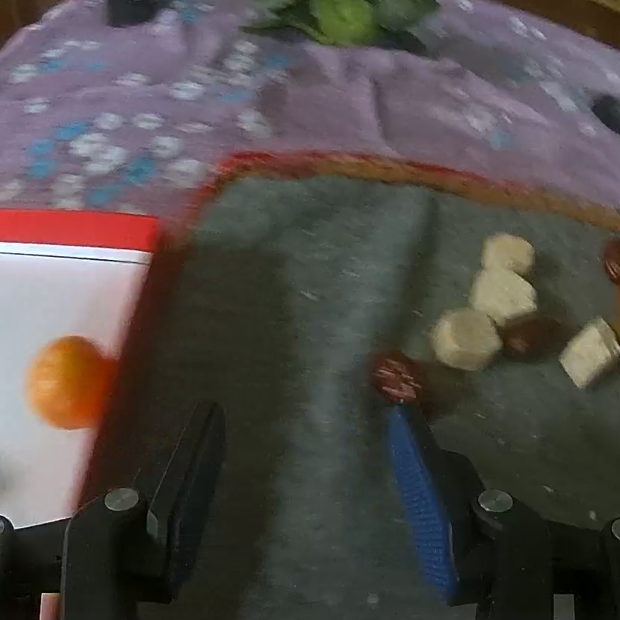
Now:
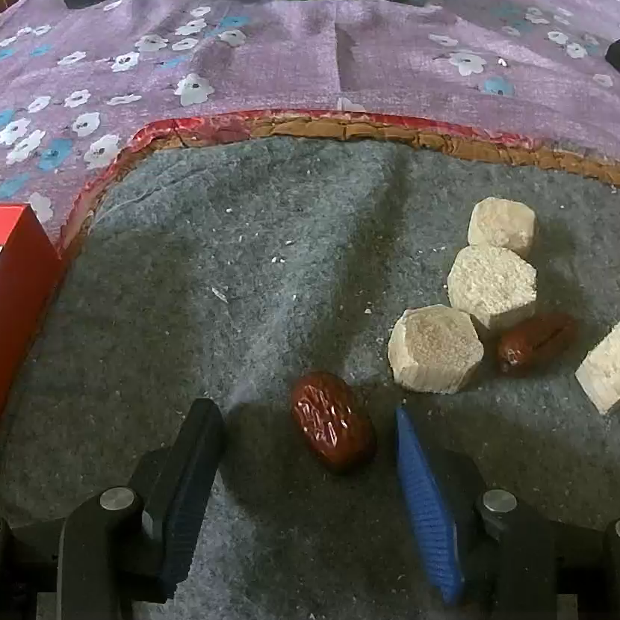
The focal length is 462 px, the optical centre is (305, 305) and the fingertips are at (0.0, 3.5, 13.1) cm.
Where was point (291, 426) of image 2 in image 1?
[373, 390]
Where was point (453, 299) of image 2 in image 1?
[476, 305]
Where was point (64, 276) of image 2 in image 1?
[178, 277]
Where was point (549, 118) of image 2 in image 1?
[542, 169]
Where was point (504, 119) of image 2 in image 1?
[508, 169]
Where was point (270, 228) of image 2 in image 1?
[342, 248]
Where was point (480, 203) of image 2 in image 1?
[492, 237]
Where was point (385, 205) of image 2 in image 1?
[425, 235]
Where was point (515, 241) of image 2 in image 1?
[518, 266]
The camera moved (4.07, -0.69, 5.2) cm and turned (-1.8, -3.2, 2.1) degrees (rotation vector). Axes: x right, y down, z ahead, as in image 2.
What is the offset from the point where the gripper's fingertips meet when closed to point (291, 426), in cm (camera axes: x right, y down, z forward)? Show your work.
Match in image 1: (373, 390)
Lens distortion: small
Without the rotation = (373, 390) rotated by (1.8, 3.2, -2.1) degrees = (402, 373)
Shift in x = 402 − 291 = 111 px
Pixels from centre = 402 − 305 = 97 px
Depth = (focal length × move right − pixels from centre × move ahead) / shift = (462 × 4.07 − 97 × 5.2) / 111 = (1880.34 − 504.4) / 111 = 1375.94 / 111 = 12.4 cm
Right of the camera = (x − centre x) × depth / focal length = (291 − 305) × 12.4 / 462 = -0.4 cm
Down from the camera = (y − centre y) × depth / focal length = (426 − 305) × 12.4 / 462 = 3.2 cm
Offset = (right, down, depth) − fingertips = (-0.4, 3.2, 12.4) − (0.0, 3.5, 13.1) = (-0.4, -0.3, -0.7) cm
Between the fingers? yes
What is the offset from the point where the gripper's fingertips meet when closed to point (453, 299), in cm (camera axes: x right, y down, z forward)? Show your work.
Match in image 1: (476, 305)
Lens distortion: too large to triangulate
Depth ≈ 13.6 cm
Right of the camera = (x − centre x) × depth / focal length = (453 − 305) × 13.6 / 462 = 4.4 cm
Down from the camera = (y − centre y) × depth / focal length = (299 − 305) × 13.6 / 462 = -0.2 cm
Offset = (right, down, depth) − fingertips = (4.4, -0.2, 13.6) − (0.0, 3.5, 13.1) = (4.4, -3.7, 0.5) cm
Between the fingers? no
